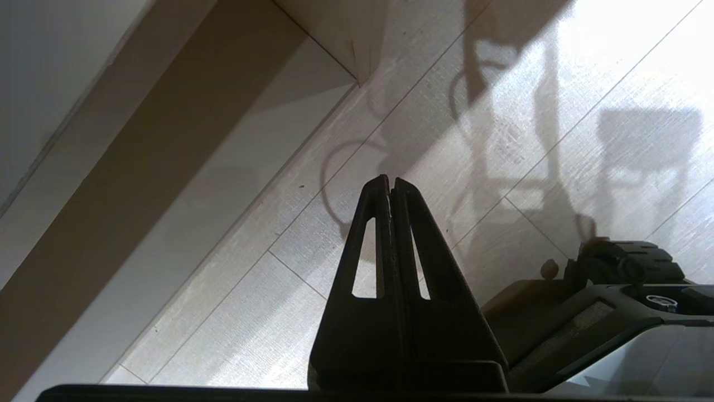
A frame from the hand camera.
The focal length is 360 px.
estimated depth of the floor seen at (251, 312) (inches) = 21.8
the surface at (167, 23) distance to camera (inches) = 3.2
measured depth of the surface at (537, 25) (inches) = 18.3
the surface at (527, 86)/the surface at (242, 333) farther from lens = surface at (242, 333)
